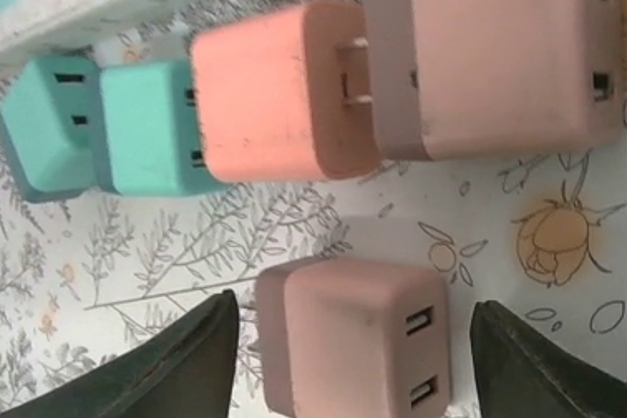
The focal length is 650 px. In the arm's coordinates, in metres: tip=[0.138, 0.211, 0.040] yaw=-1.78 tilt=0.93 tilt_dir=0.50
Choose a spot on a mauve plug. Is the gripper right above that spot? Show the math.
Mauve plug: at (359, 347)
Spot straight below the gripper: (357, 313)
Offset right in the image ≈ 0.001 m
Offset up in the image ≈ -0.008 m
Image right, in the arm's axes = (cos(yaw), sin(yaw)) = (cos(-1.78), sin(-1.78)) = (-0.208, -0.978)
Image up, in the arm's axes = (-sin(yaw), cos(yaw)) = (0.978, -0.208)
Move = offset right × image right + offset up × image up = 0.001 × (-0.208, -0.978) + (-0.008) × (0.978, -0.208) = (-0.008, 0.001) m
Target = tip + move = (0.138, 0.211) + (-0.008, 0.001) = (0.130, 0.212) m
Distance to move = √((-0.008)² + 0.001²) = 0.008 m
Lined up (within 0.02 m)? 0.008 < 0.02, so yes
